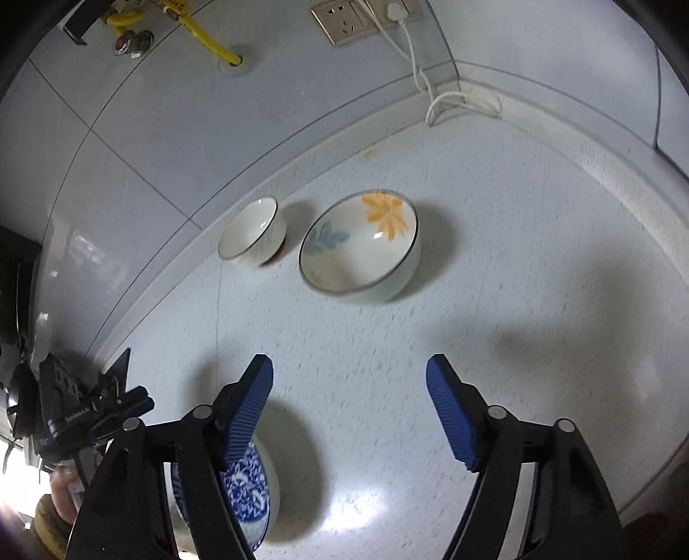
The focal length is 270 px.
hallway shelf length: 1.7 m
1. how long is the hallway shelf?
1.7 m
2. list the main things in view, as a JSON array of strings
["large bowl", "small bowl", "blue and white patterned dish", "countertop", "wall socket", "white plug and cable", "yellow hose", "tiled wall", "gripper fingers", "second gripper", "hand"]
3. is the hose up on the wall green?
no, it's yellow
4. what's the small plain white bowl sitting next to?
It's next to the larger bowl with the flower pattern.
5. Using depth, how far is the counter at pixel (517, 266) from pixel (205, 158)? Use centimetres.
50.4cm
